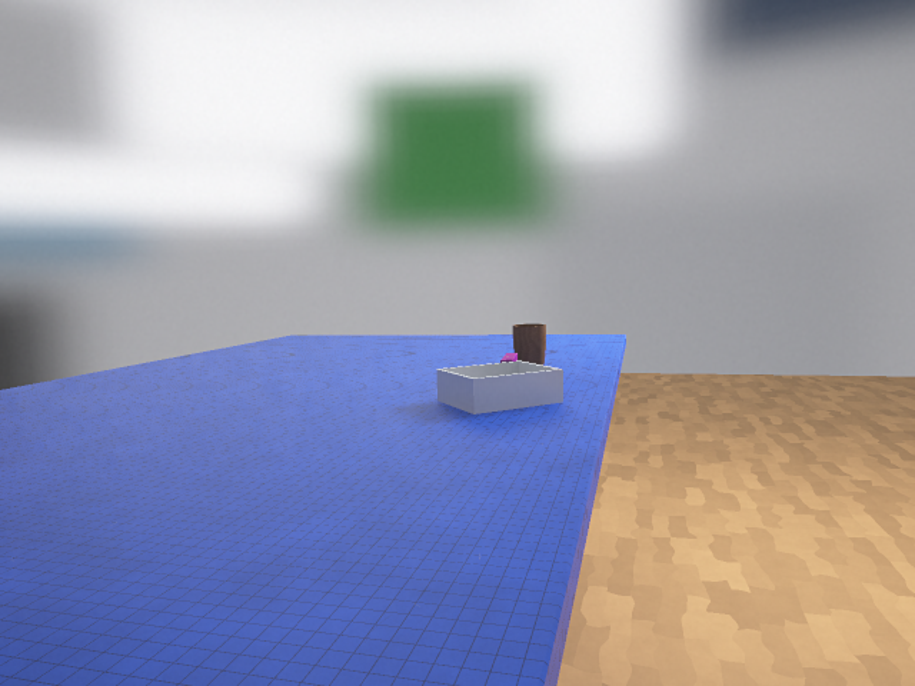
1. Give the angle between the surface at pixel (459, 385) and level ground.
Approximately 89°.
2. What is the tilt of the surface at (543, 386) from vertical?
Approximately 0°.
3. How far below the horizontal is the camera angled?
Approximately 6°.
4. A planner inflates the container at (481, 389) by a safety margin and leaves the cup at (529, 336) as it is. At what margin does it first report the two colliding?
Approximately 20.2 cm.
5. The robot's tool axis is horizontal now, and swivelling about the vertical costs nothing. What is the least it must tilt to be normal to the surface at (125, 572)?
Approximately 90°.
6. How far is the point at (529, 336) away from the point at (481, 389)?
Approximately 35.9 cm.
